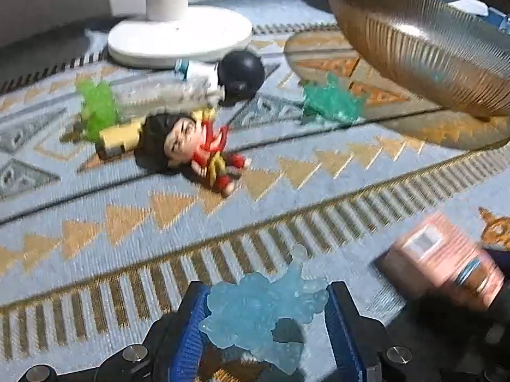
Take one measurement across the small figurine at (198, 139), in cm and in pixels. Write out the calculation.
Actual size: about 3.1 cm
Edges: (185, 164), (210, 118)
Size in pixels = sqrt((210 - 185)^2 + (164 - 118)^2) = 52 px
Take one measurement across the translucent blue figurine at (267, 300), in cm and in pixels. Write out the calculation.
Actual size: about 3.1 cm
Edges: (230, 283), (311, 320)
Size in pixels = sqrt((311 - 230)^2 + (320 - 283)^2) = 89 px
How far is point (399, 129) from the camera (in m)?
0.25
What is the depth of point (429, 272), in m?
0.14
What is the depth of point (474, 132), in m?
0.26
